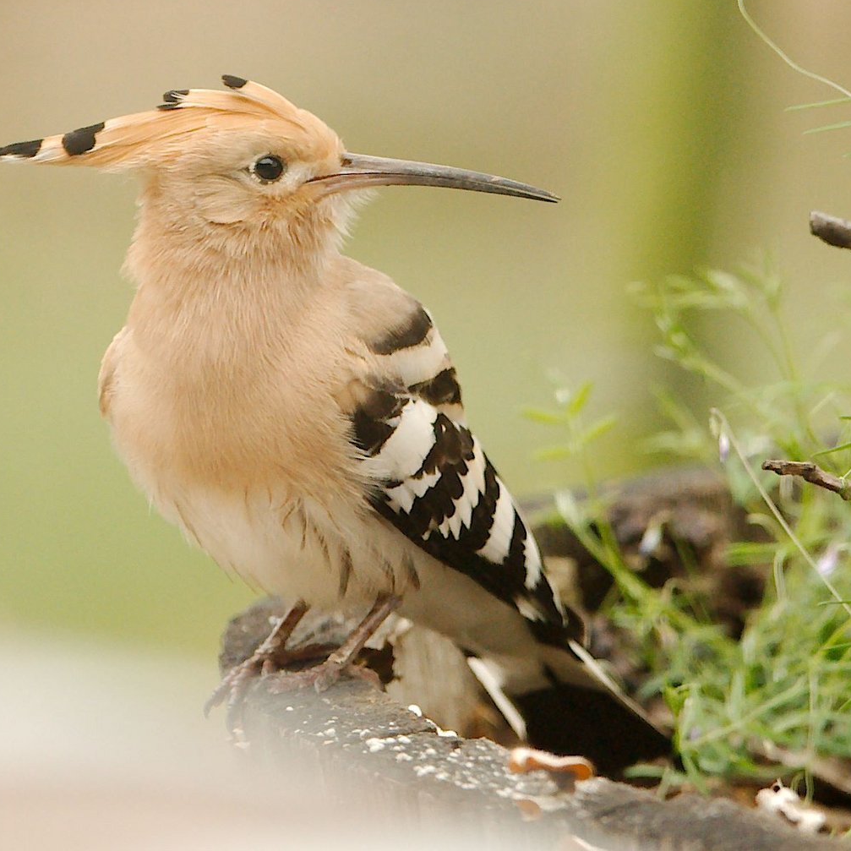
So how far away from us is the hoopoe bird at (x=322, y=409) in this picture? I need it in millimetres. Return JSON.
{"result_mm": 510}
